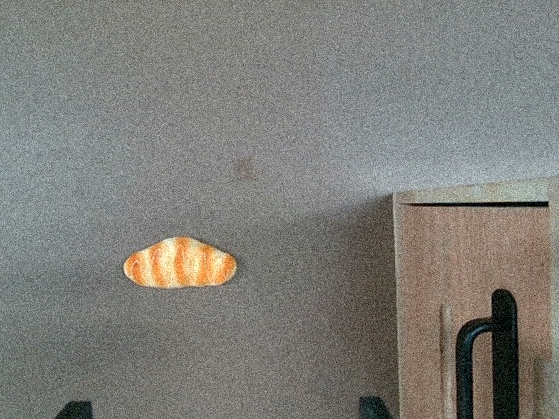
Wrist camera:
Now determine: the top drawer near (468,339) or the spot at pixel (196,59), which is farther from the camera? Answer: the spot at pixel (196,59)
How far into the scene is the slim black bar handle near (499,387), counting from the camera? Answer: 0.321m
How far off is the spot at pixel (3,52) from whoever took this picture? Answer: 0.549m
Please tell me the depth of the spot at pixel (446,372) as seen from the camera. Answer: 0.425m
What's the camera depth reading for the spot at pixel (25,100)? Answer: 0.552m
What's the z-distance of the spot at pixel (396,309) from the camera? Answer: 0.574m
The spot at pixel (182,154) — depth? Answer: 0.561m
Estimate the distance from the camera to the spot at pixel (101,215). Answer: 0.558m
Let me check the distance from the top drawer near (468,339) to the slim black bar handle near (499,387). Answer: 0.049m
